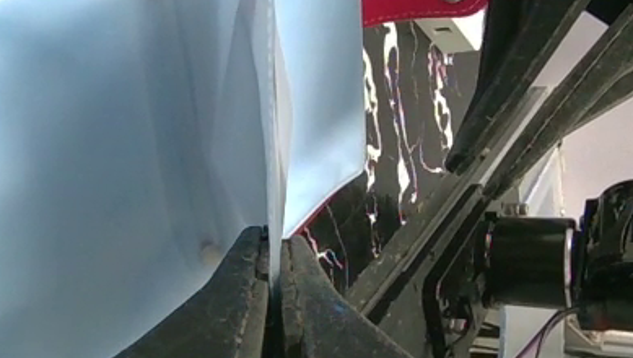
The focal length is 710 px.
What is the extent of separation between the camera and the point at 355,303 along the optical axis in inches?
13.45

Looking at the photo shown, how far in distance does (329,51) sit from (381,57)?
0.615 ft

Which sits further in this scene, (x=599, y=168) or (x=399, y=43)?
(x=599, y=168)

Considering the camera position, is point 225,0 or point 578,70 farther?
point 578,70

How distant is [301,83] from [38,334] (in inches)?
3.44

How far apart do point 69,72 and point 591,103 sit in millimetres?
121

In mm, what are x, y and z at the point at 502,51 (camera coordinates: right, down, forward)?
(48, -33, 185)

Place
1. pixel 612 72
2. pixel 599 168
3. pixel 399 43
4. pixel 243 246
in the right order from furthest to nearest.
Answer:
1. pixel 599 168
2. pixel 399 43
3. pixel 612 72
4. pixel 243 246

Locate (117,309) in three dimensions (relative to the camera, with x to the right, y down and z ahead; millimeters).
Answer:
(-43, 28, 152)

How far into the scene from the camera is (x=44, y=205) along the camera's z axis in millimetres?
131

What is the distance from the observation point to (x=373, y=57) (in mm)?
362

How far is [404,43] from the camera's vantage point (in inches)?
15.62

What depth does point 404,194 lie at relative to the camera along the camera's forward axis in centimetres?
39.6

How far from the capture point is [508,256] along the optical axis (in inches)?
18.81

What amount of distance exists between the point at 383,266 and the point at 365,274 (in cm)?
2.3

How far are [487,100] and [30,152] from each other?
113 millimetres

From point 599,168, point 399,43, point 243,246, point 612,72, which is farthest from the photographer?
point 599,168

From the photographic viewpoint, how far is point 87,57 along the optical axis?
13.1cm

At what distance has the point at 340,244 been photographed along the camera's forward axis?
32.9 centimetres

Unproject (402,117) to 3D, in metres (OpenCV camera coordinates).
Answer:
(0.048, -0.034, 0.396)

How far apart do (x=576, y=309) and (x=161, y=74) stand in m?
0.386

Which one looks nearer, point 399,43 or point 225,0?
point 225,0

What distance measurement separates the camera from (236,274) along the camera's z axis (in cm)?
11.4
